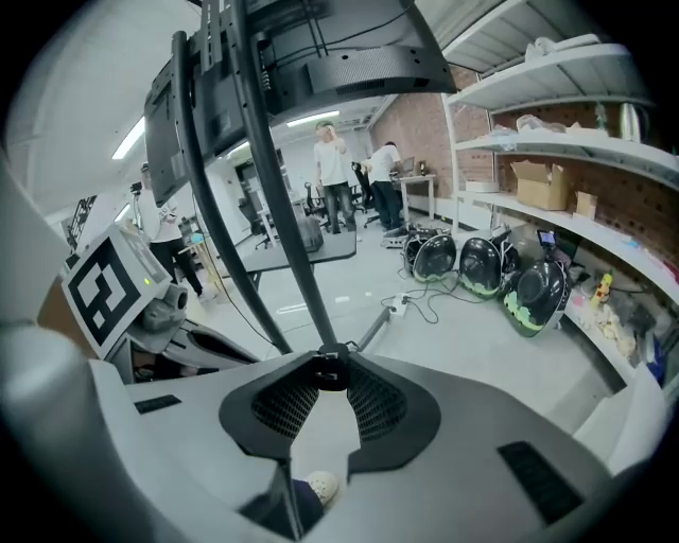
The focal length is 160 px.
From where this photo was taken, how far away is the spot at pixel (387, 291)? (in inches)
Approximately 47.2 inches
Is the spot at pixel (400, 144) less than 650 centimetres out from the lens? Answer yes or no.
Yes
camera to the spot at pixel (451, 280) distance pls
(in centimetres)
Approximately 110.6 centimetres
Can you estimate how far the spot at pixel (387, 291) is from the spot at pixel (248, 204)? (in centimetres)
Approximately 324.2 centimetres
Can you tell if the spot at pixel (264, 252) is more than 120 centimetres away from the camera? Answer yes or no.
No
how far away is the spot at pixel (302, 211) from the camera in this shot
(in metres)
Approximately 3.505 metres
